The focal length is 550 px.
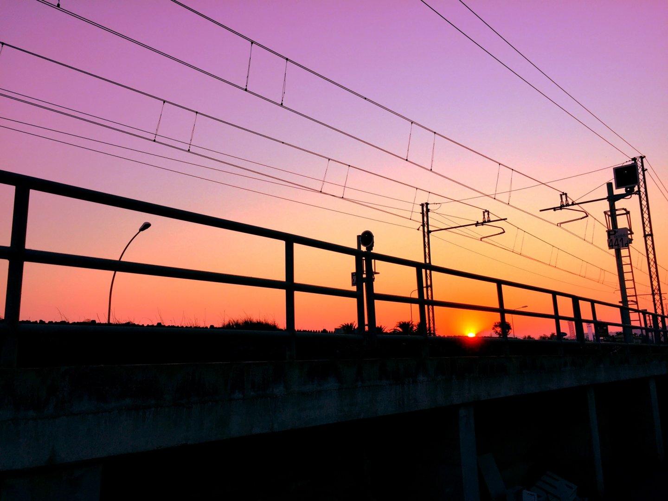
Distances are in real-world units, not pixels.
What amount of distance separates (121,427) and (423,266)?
4.02 metres

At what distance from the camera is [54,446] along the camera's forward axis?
302cm

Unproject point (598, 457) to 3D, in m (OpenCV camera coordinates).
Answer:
(5.04, 3.95, 10.40)

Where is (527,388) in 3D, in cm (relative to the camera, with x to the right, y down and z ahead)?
(287, 205, 807)

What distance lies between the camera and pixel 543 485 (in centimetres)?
945

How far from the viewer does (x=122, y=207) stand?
3652 millimetres

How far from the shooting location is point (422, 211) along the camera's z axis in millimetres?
32156

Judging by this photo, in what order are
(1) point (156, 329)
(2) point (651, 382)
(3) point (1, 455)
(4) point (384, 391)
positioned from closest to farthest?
(3) point (1, 455), (1) point (156, 329), (4) point (384, 391), (2) point (651, 382)

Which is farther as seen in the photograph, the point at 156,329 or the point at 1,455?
the point at 156,329

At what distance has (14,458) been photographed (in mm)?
2863

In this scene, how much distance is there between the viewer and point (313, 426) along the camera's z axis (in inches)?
182

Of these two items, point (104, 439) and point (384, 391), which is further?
point (384, 391)

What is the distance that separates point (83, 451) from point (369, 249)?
11.9 meters

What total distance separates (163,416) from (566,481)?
8510 millimetres

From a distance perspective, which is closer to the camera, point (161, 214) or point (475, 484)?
point (161, 214)

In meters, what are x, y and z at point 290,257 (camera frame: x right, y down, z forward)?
(-0.38, 0.06, 4.71)

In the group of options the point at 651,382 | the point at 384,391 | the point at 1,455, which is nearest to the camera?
the point at 1,455

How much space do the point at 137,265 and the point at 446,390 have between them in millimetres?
4187

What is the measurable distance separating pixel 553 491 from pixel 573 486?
438 millimetres

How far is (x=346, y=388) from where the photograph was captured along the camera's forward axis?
499cm

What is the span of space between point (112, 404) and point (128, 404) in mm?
101

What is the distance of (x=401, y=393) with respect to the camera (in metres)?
5.70

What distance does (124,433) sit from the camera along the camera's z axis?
3.33 m
